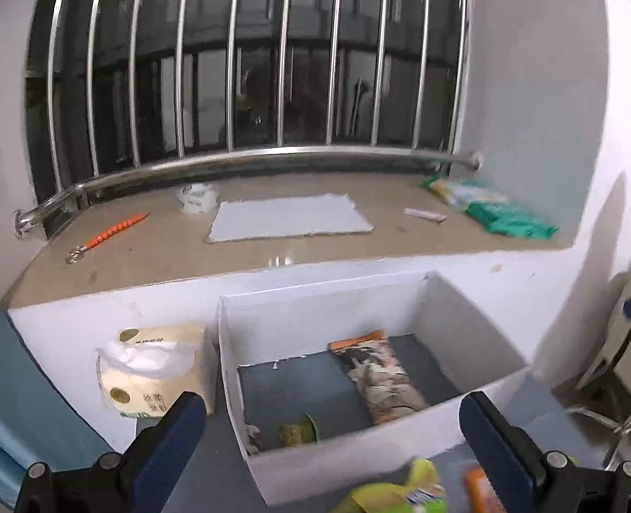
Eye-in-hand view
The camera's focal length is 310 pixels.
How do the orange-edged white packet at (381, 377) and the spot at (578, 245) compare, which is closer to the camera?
The orange-edged white packet at (381, 377)
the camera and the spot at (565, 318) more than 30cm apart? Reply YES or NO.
YES
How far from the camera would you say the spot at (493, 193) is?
Around 75.9cm
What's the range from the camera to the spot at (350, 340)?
Around 41.1cm
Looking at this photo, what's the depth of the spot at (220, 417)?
Around 32.0cm
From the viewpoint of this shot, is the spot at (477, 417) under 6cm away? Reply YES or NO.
NO
